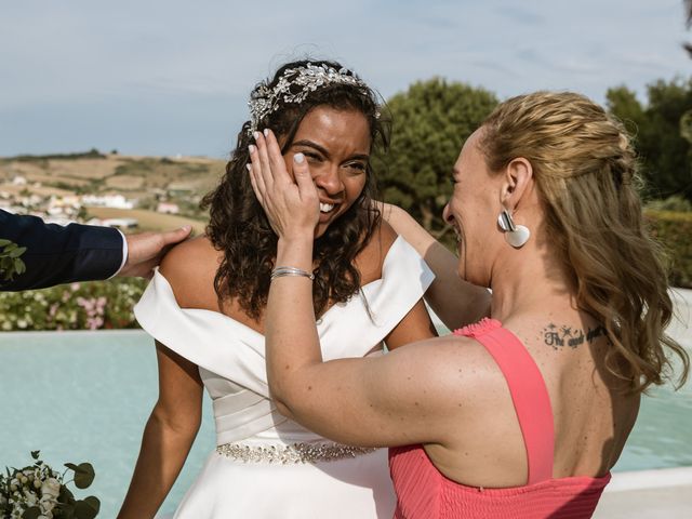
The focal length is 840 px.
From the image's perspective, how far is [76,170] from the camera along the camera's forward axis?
3316 centimetres

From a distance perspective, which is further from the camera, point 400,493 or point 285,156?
point 285,156

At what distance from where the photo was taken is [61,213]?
14086 millimetres

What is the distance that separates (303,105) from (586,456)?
1.25 m

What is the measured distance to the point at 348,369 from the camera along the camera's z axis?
186 cm

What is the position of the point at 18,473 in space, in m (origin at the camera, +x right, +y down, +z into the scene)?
(-0.80, 0.52, 2.06)

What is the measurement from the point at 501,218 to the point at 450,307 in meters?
0.82

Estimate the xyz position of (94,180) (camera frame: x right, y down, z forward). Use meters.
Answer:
(-9.68, -3.06, 32.47)

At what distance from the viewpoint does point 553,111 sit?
1873 mm

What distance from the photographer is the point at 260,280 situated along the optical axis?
2.53m

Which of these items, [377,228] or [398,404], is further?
[377,228]

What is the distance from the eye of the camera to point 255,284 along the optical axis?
2529 millimetres

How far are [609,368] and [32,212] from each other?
43.1 feet

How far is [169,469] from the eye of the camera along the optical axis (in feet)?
8.62

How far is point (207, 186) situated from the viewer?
3379 millimetres

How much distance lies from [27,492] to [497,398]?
115 cm

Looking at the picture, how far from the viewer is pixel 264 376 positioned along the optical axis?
2418 millimetres

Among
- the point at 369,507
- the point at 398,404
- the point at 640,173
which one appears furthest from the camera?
the point at 369,507

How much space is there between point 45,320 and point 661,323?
1028 cm

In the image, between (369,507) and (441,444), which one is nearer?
(441,444)

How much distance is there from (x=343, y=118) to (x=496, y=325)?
0.88 meters

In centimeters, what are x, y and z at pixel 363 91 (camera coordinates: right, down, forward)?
(5, -51, 257)

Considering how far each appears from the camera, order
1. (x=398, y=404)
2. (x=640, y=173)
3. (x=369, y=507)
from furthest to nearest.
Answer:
(x=369, y=507) > (x=640, y=173) > (x=398, y=404)
